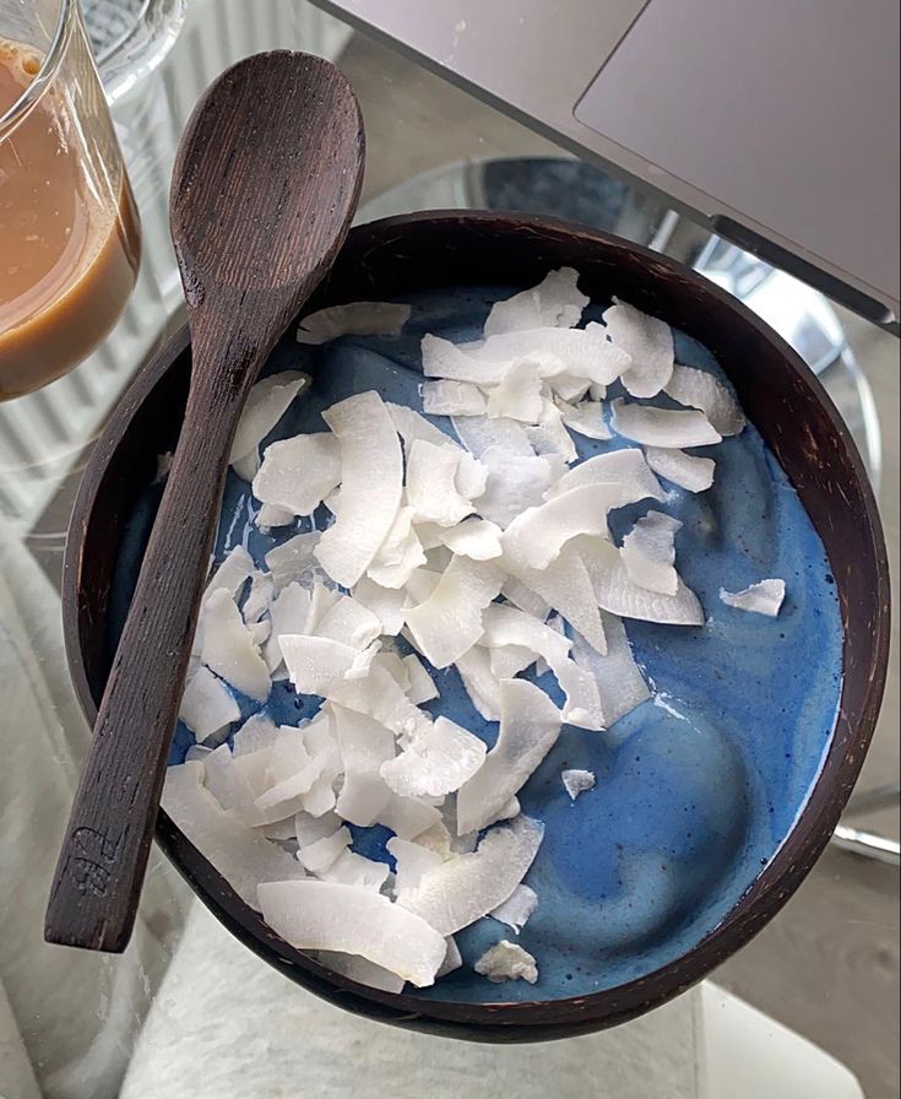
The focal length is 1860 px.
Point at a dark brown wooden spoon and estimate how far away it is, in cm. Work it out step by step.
Pixel: (234, 308)
Opposite edges: (81, 946), (296, 57)
Size in pixels = sqrt((296 - 81)^2 + (946 - 57)^2) = 915 px
Physical size: about 14.7 cm
Distance = focal length * physical size / size in pixels = 1860 * 14.7 / 915 = 29.9 cm
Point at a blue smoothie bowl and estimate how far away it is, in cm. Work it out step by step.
Pixel: (714, 685)
Opposite edges: (327, 280), (775, 911)
Size in pixels = sqrt((775 - 327)^2 + (911 - 280)^2) = 774 px
Physical size: about 12.7 cm
Distance = focal length * physical size / size in pixels = 1860 * 12.7 / 774 = 30.5 cm
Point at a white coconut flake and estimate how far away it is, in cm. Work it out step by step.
Pixel: (362, 486)
Opposite edges: (349, 586), (372, 393)
Size in pixels = sqrt((372 - 349)^2 + (586 - 393)^2) = 194 px
Physical size: about 3.3 cm
Distance = focal length * physical size / size in pixels = 1860 * 3.3 / 194 = 31.6 cm
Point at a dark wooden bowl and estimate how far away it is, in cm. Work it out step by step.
Pixel: (767, 409)
Opposite edges: (179, 335), (835, 813)
Size in pixels = sqrt((835 - 179)^2 + (813 - 335)^2) = 812 px
Physical size: about 13.4 cm
Distance = focal length * physical size / size in pixels = 1860 * 13.4 / 812 = 30.7 cm
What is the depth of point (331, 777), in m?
0.29
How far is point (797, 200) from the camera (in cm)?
39.4
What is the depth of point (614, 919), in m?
0.29
